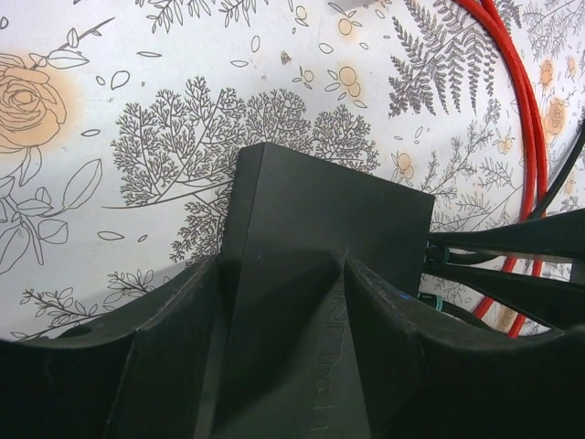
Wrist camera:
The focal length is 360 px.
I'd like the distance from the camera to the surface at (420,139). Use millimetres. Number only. 214
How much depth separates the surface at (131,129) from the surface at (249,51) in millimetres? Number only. 22
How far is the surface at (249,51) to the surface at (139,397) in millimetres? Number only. 138
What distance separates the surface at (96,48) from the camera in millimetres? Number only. 125
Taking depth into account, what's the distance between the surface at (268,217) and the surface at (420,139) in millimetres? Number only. 126
